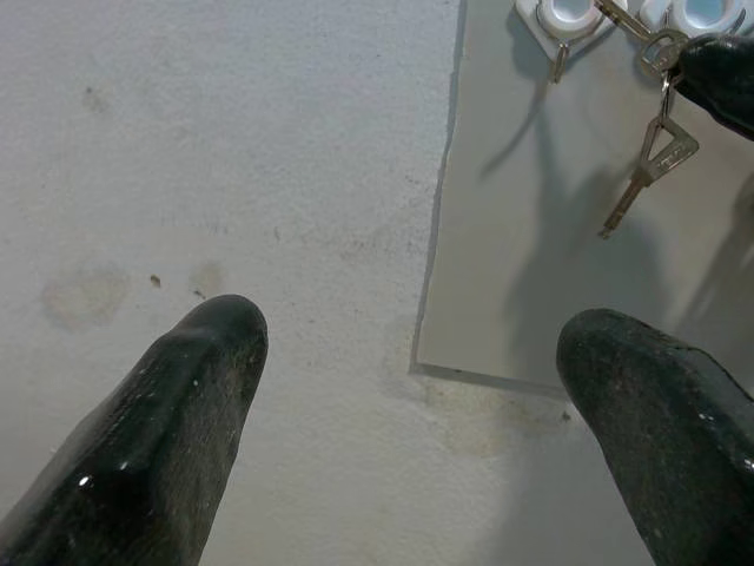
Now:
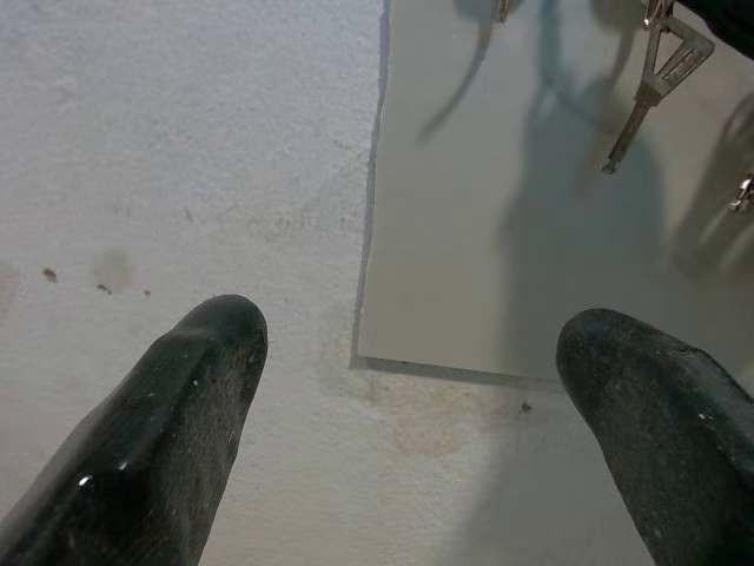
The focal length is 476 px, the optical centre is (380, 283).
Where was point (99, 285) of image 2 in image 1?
[195, 291]
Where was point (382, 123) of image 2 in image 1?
[448, 163]
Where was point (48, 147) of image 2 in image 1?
[165, 174]
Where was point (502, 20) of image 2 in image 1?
[556, 81]
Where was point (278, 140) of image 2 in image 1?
[358, 175]
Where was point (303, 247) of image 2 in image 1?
[373, 265]
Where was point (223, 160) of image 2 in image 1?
[309, 190]
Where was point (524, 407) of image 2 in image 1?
[564, 416]
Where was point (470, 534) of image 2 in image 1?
[510, 532]
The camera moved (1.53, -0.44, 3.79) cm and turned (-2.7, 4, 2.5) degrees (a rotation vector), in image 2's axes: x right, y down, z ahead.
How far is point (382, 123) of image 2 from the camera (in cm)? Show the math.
Same point in image 1: (448, 163)
Lens distortion: small
Without the rotation = (448, 163) rotated by (2.7, -4, -2.5) degrees = (409, 138)
Shift in x = 409 − 382 = 27 px
Pixels from centre = 409 − 380 = 29 px
Depth = (focal length × move right − pixels from centre × move ahead) ÷ shift = (476 × 1.53 − 29 × 3.79) ÷ 27 = (728.28 − 109.91) ÷ 27 = 618.37 ÷ 27 = 22.9 cm
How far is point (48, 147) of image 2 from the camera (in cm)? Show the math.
Same point in image 1: (165, 174)
Lens distortion: small
Without the rotation = (165, 174) rotated by (2.7, -4, -2.5) degrees = (115, 156)
Shift in x = 115 − 48 = 67 px
Pixels from centre = 115 − 380 = -265 px
Depth = (focal length × move right − pixels from centre × move ahead) ÷ shift = (476 × 1.53 − (-265) × 3.79) ÷ 67 = (728.28 − (-1004.35)) ÷ 67 = 1732.63 ÷ 67 = 25.9 cm
